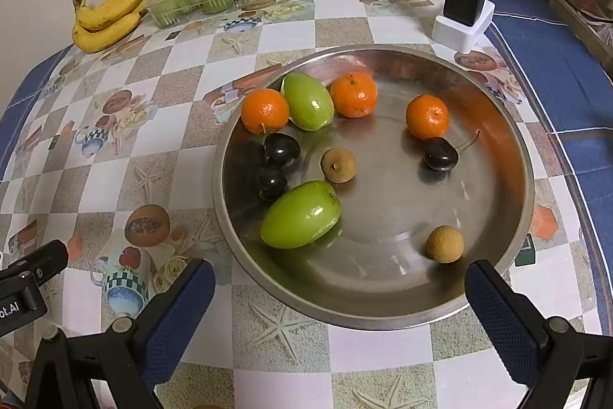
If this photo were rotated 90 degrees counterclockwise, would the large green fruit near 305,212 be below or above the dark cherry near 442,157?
Below.
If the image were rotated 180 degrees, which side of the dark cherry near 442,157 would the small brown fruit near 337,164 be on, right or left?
Right.
